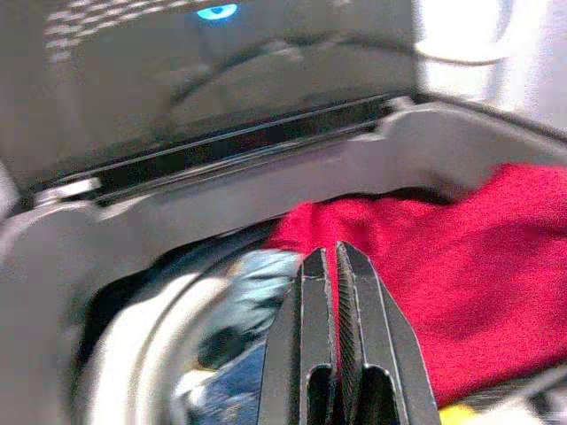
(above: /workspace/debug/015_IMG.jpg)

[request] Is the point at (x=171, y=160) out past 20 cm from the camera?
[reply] Yes.
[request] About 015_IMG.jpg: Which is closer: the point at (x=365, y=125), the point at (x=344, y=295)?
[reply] The point at (x=344, y=295).
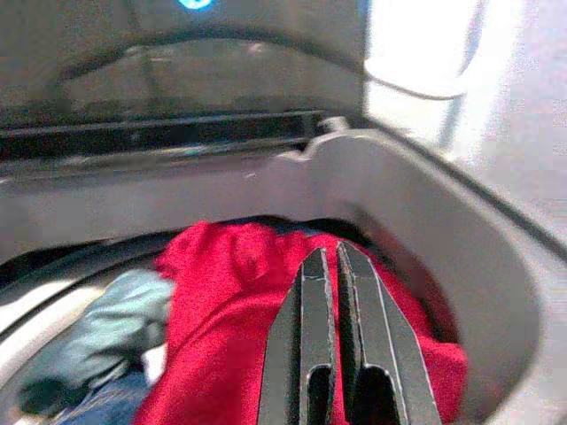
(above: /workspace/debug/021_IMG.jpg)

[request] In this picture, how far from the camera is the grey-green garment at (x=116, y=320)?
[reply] 22.1 cm.
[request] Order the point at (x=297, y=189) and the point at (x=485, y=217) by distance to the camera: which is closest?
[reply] The point at (x=485, y=217).
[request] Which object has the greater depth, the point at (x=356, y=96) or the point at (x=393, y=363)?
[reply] The point at (x=356, y=96).
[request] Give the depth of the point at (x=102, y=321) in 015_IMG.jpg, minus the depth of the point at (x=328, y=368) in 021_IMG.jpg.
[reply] 27.9 cm.
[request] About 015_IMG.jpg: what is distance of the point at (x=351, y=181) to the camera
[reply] 40.7 cm.
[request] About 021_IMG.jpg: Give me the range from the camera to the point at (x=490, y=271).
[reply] 21.4 cm.
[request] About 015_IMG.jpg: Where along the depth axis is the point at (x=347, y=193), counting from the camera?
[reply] 41.3 cm.
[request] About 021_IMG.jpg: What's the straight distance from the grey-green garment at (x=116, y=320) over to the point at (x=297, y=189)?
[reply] 19.2 cm.
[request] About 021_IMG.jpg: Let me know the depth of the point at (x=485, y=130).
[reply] 64.6 cm.
